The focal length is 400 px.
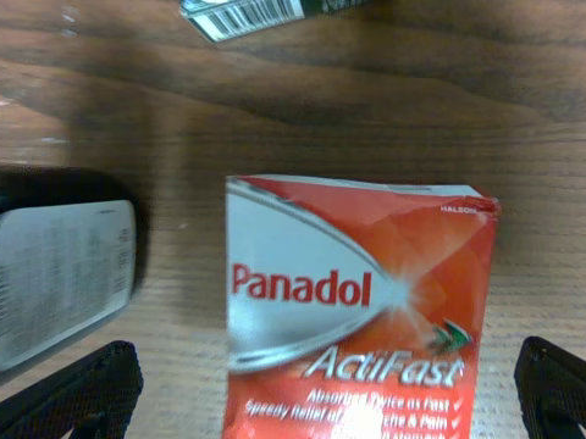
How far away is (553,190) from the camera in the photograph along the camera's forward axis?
123 mm

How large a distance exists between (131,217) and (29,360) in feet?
0.16

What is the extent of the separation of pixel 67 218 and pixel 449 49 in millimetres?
122

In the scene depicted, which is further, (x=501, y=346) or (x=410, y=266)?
(x=501, y=346)

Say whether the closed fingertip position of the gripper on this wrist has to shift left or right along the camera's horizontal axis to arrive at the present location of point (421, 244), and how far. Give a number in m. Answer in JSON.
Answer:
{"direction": "right", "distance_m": 0.027}

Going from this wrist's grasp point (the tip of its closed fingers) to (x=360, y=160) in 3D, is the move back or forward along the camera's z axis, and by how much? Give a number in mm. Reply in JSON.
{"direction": "forward", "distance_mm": 35}

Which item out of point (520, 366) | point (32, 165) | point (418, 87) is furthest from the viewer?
point (32, 165)

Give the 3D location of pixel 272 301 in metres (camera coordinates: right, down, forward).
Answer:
(-0.005, 0.021, 0.103)

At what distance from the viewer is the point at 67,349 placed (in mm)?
149

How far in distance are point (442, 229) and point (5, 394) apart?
0.557 feet

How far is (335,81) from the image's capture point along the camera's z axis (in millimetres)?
129

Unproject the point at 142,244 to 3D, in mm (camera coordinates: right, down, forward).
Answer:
(-53, 9, 143)

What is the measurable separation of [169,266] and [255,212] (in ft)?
0.18

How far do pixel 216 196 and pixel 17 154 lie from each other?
74 mm

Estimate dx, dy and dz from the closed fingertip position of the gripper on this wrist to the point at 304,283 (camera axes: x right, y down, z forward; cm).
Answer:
(-0.2, -1.8, 0.7)

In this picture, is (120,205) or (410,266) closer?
(410,266)

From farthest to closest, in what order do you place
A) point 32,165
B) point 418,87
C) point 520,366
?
point 32,165 > point 418,87 > point 520,366

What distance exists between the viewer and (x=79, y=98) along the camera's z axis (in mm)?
142

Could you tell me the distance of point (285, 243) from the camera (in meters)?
0.10

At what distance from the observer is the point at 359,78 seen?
0.421 feet

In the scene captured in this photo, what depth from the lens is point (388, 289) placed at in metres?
0.10

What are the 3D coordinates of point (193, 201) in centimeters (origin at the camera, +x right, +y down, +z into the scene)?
(-3.4, -0.6, 13.9)

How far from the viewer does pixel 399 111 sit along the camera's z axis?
12.7 centimetres

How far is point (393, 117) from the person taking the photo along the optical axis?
12.8 centimetres

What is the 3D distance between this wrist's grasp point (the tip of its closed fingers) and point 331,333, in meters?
0.009

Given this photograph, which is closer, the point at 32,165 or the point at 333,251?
the point at 333,251
